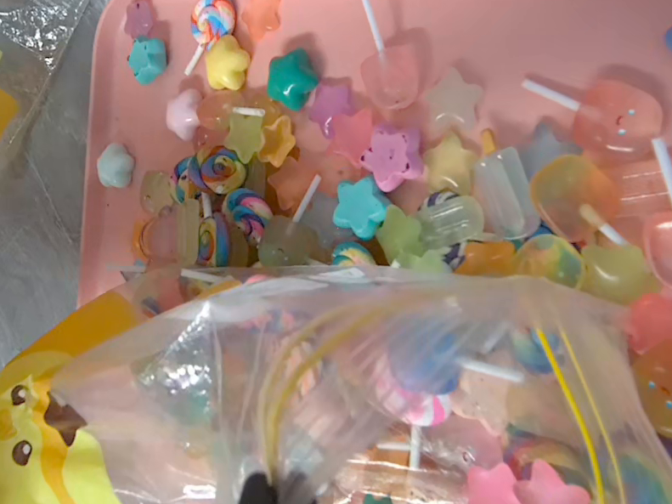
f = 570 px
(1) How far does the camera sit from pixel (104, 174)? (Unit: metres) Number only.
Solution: 0.310
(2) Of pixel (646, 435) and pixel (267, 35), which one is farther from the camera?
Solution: pixel (267, 35)
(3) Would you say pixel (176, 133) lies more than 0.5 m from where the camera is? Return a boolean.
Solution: false
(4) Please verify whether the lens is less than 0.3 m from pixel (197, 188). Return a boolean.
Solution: true
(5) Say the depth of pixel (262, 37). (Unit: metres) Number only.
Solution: 0.255
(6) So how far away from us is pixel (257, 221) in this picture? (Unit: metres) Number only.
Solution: 0.247
